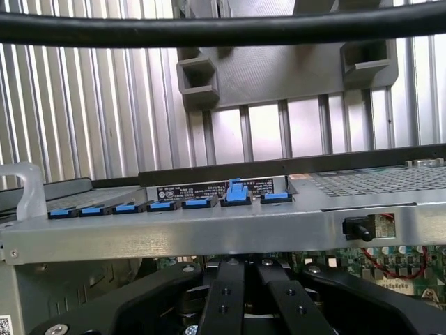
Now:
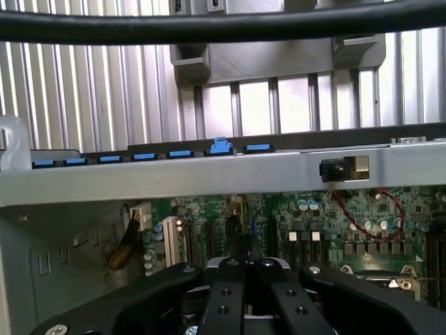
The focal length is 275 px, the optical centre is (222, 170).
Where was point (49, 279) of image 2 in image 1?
hidden
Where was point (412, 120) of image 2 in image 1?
[428, 138]
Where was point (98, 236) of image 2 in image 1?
[113, 270]
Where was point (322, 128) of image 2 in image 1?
[334, 148]
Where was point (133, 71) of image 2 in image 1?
[141, 97]
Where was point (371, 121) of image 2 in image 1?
[384, 140]
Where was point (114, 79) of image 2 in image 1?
[122, 105]
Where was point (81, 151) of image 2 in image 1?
[92, 178]
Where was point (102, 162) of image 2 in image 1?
[117, 213]
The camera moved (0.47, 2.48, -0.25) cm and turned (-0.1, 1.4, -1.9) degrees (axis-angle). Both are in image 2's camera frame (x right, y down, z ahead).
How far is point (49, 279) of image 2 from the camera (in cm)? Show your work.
Same point in image 1: hidden, so can't triangulate
Depth ≈ 17.5 cm
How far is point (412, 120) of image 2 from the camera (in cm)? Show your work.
Same point in image 1: (428, 138)
Lens distortion: small
Without the rotation = (428, 138) rotated by (0.1, -1.4, 1.9) degrees = (419, 145)
Parallax in y = 145 - 120 = 25 px
Pixels from centre = 145 - 170 = -25 px
Depth = (focal length · move down - pixels from centre · move ahead) / parallax = (275 · 2.48 - (-25) · (-0.25)) / 25 = (682 - 6.25) / 25 = 675.75 / 25 = 27.0 cm
